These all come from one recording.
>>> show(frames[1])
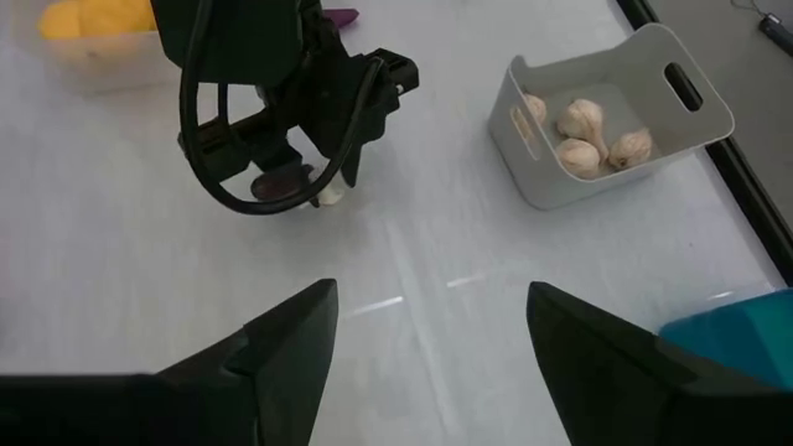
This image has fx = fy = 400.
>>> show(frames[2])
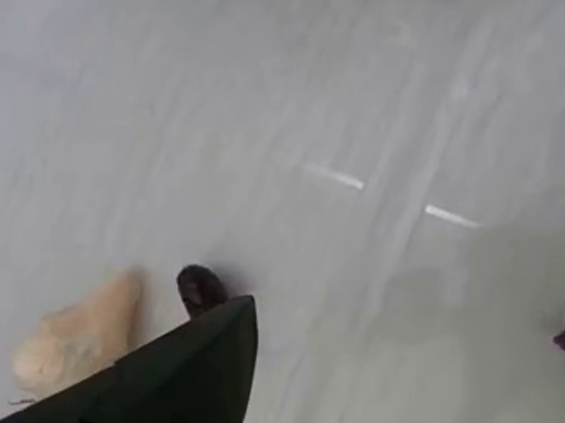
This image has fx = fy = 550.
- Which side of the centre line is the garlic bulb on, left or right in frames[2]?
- left
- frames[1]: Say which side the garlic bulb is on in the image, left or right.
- right
